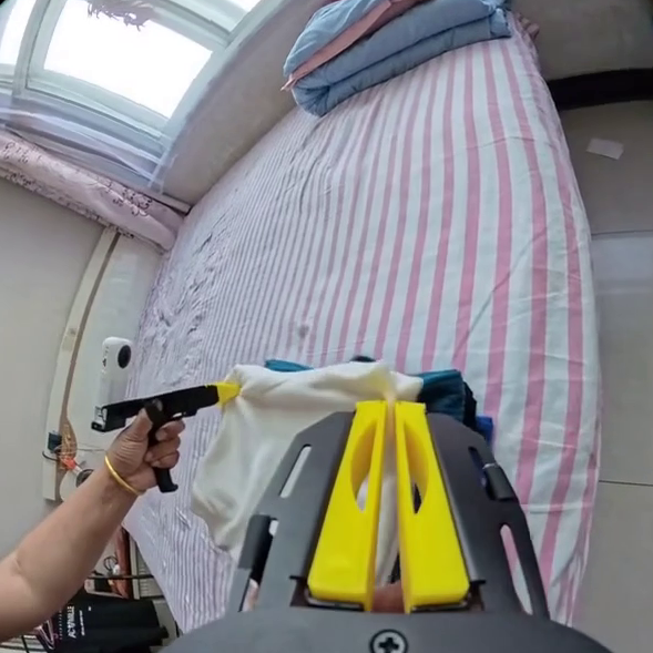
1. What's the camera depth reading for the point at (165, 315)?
I'd estimate 64 in.
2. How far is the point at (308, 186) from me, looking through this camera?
Depth: 28 in.
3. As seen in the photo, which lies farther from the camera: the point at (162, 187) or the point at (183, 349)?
I'd go with the point at (162, 187).
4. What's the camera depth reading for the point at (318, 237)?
It's 23 in away.
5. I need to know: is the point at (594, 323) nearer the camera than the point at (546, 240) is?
Yep
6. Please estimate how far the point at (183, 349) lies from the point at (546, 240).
Just about 45 in.
